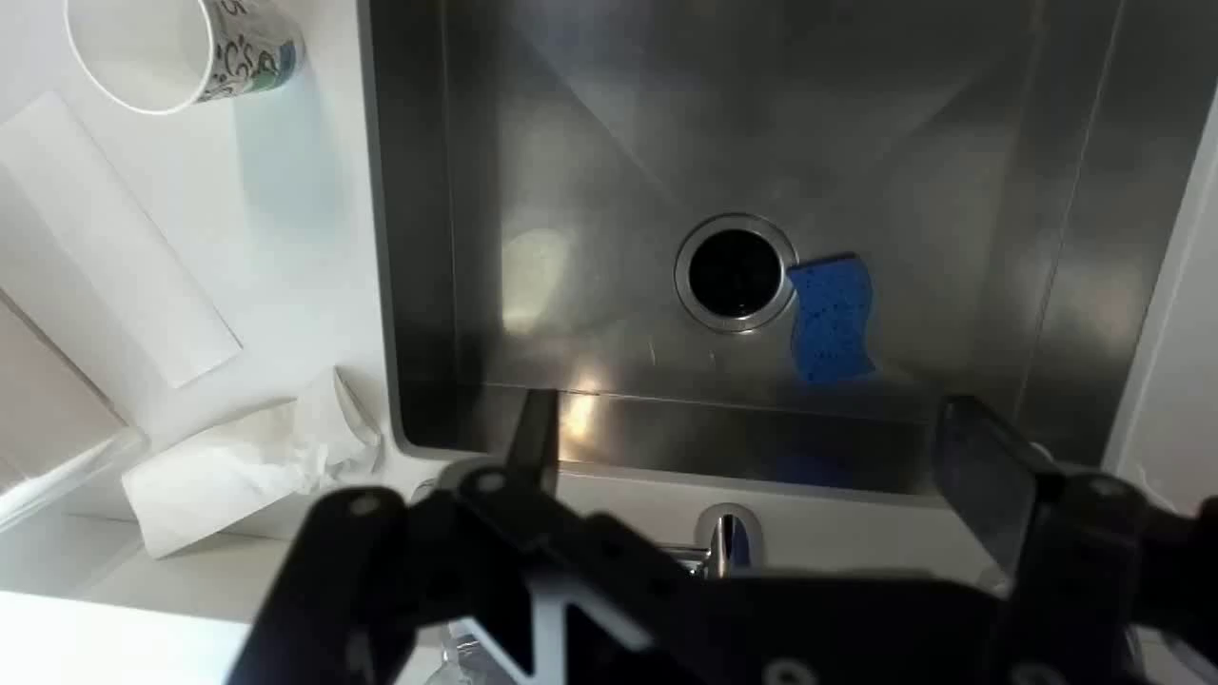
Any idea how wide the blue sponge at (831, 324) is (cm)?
Just about 7.0 cm.

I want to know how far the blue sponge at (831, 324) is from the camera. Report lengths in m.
It's about 0.668 m away.

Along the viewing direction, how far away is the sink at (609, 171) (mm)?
The camera is 651 mm from the sink at (609, 171).

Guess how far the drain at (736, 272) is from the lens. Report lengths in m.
Estimated at 0.669 m.

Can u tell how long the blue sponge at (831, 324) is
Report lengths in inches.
It measures roughly 5.1 in.

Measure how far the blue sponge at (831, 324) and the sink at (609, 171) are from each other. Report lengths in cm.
Somewhere around 25.6 cm.

